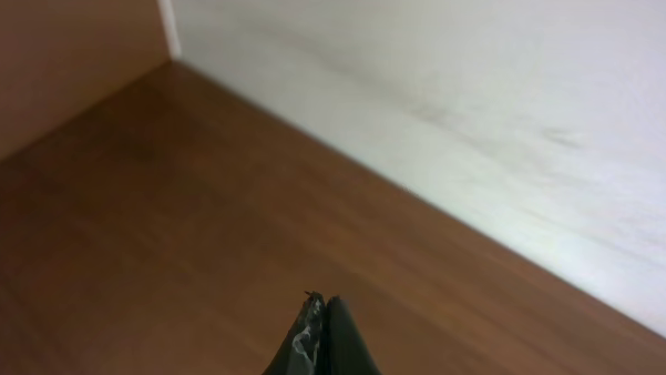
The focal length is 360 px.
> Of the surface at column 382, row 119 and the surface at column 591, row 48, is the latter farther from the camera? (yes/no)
no
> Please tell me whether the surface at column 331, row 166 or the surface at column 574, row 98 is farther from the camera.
I'd go with the surface at column 331, row 166.
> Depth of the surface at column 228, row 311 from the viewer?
371 mm, roughly.
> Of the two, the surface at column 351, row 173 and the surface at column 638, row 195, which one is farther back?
The surface at column 351, row 173, by depth.
